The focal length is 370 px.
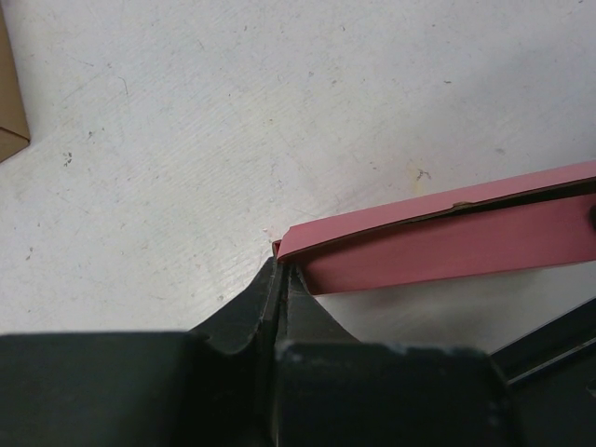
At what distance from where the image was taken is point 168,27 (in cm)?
27.6

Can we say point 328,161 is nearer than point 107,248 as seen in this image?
Yes

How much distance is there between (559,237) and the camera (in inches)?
4.90

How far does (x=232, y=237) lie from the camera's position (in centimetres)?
23.8

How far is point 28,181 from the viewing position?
0.28 meters

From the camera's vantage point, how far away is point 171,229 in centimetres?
24.9

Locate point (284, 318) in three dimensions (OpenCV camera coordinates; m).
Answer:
(-0.003, 0.022, 0.089)

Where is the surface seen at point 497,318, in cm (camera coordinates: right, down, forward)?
(10.9, 4.9, 19.7)

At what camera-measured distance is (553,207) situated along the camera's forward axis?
0.12m

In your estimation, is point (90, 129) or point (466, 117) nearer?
point (466, 117)

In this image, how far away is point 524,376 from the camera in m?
0.19

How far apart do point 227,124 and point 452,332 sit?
0.630 feet

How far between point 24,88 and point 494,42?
1.163ft

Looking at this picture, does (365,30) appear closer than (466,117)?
No

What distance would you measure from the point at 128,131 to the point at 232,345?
0.818 feet

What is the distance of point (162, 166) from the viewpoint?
0.847 ft

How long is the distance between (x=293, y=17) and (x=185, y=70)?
0.282 ft

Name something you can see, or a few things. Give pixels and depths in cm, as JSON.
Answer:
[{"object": "pink paper box", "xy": [447, 247], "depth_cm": 13.2}]
